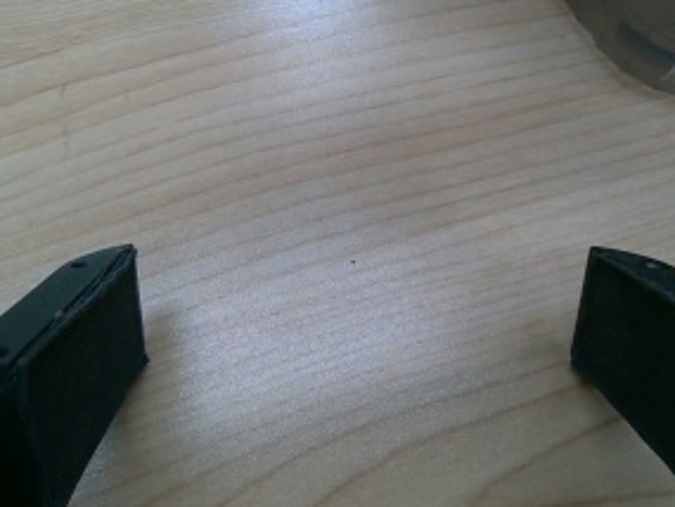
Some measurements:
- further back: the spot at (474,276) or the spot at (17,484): spot at (474,276)
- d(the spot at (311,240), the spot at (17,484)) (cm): 6.8
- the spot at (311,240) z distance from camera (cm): 11.2
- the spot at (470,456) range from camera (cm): 9.4
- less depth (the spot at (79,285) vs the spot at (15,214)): spot at (79,285)
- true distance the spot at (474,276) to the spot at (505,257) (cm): 0.9
